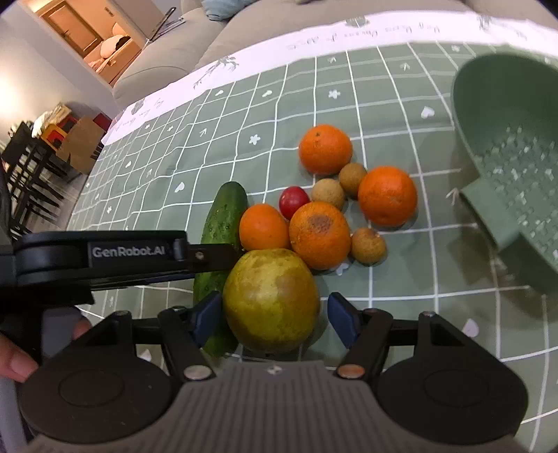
Q: Where in the image can you see the sage-green plastic colander?
A: [488, 209]
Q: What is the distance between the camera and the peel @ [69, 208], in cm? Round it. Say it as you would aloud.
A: No peel in view.
Q: Give me the range from the camera to point [345, 315]. I need it in cm. Round it. Say it as you would aloud.
A: Ten centimetres.
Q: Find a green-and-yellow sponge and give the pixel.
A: Green-and-yellow sponge not visible.
